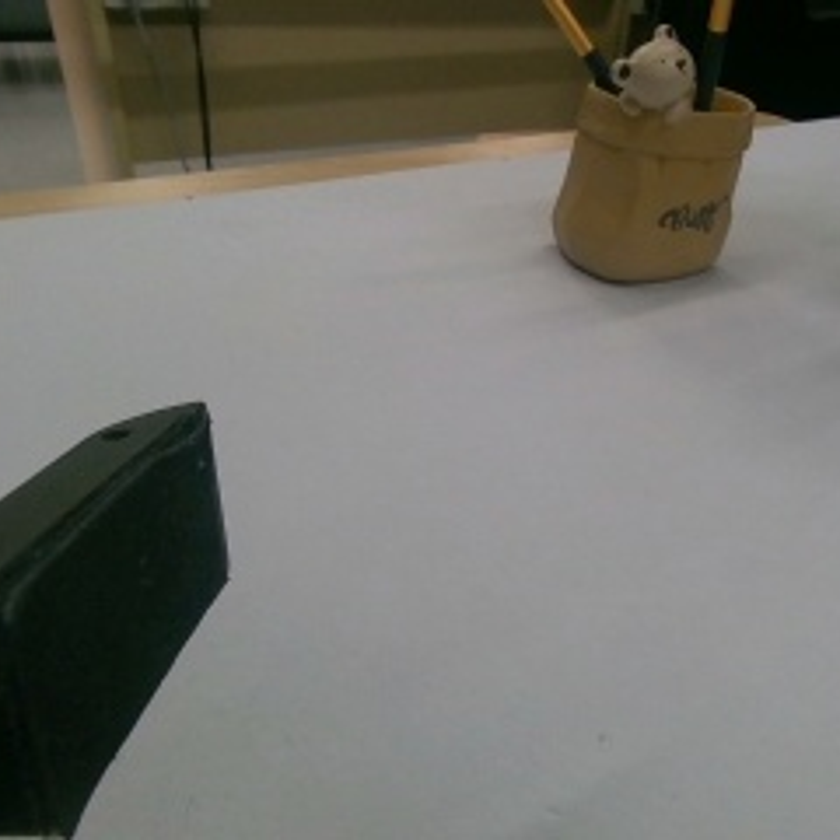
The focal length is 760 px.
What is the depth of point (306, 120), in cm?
160.3
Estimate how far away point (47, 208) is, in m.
0.416
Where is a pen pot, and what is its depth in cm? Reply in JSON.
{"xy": [645, 208], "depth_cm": 33.0}
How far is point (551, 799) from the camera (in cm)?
15.0
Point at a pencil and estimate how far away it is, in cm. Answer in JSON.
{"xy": [712, 43], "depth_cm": 29.6}
